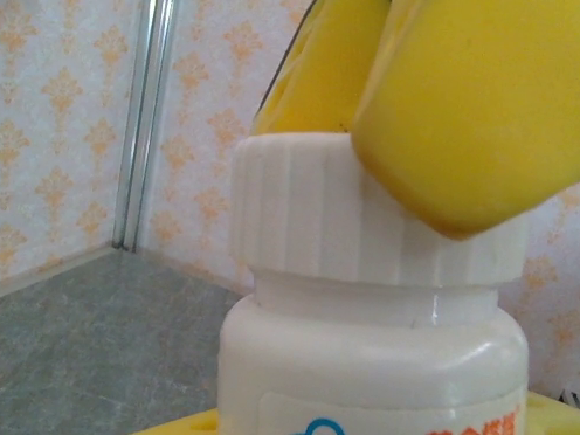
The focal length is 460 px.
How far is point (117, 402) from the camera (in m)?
0.419
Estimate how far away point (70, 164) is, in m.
0.605
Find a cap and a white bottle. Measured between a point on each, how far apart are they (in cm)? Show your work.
Cap: pixel (313, 215), depth ≈ 5.3 cm
White bottle: pixel (373, 360), depth ≈ 5.2 cm
Gap across the image ≈ 1.8 cm
Depth gap = 5.3 − 5.2 = 0.1 cm
Straight-line distance = √(gap across the image² + depth gap²) = √(1.8² + 0.1²) = 1.8 cm
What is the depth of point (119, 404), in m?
0.419
